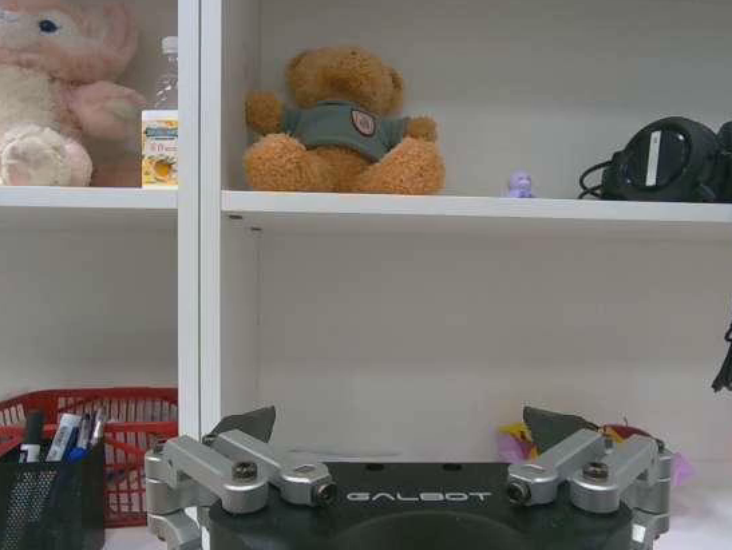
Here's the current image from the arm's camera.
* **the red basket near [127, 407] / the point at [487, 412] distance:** 493 mm.
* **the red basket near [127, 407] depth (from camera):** 694 mm.
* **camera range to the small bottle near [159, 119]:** 505 mm.
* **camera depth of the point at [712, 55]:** 753 mm.
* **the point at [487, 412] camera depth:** 737 mm.
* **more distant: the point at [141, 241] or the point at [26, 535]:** The point at [141, 241].
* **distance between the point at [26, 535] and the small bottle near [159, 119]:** 386 mm.
